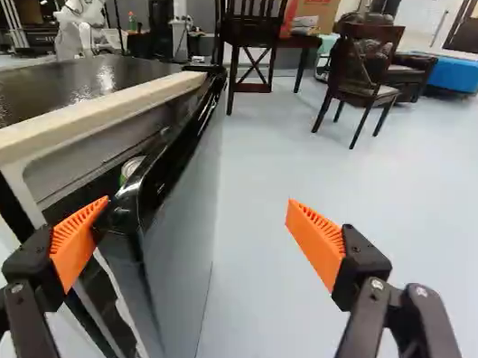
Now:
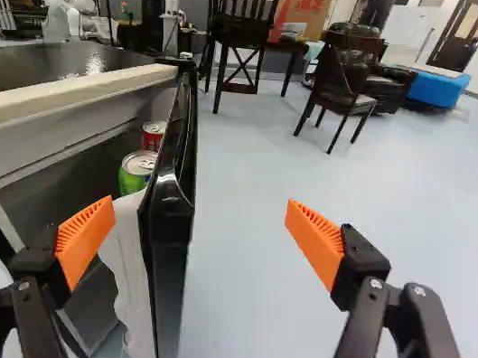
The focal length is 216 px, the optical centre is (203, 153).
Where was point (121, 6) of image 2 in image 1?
[129, 16]
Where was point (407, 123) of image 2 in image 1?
[430, 112]
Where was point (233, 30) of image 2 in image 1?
[242, 30]
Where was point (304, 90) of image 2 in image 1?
[319, 85]
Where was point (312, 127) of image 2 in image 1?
[330, 123]
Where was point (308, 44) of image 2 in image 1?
[321, 37]
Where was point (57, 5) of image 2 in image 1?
[68, 21]
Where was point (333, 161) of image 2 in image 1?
[354, 157]
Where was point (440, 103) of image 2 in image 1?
[462, 88]
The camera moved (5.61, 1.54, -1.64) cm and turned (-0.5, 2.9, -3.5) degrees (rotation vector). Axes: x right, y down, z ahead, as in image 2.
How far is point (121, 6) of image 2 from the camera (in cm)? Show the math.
Match in image 1: (129, 16)
Lens distortion: small
Without the rotation = (129, 16) rotated by (0.5, -2.9, 3.5) degrees = (125, 6)
Shift in x = 125 − 121 = 4 px, too small to triangulate
Depth by eye ≈ 277.5 cm
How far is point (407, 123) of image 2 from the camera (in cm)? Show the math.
Match in image 1: (430, 112)
Lens distortion: too large to triangulate
Depth by eye ≈ 278.2 cm
